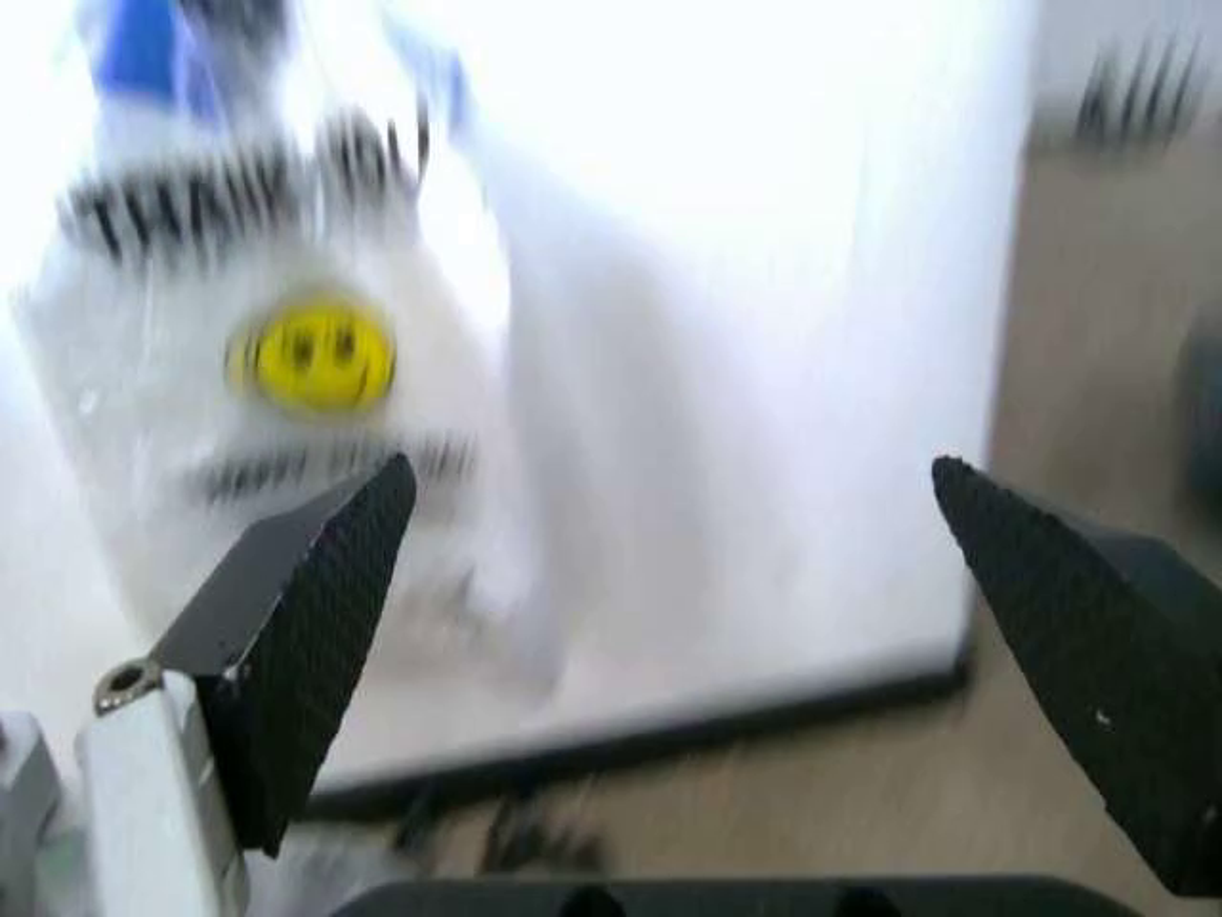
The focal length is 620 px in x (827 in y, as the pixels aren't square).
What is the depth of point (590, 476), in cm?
49.8
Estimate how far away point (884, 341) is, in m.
0.480
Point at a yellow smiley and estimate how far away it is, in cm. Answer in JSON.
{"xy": [319, 358], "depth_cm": 41.7}
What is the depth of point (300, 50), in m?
0.355
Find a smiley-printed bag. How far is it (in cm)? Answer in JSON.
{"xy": [264, 304], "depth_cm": 40.7}
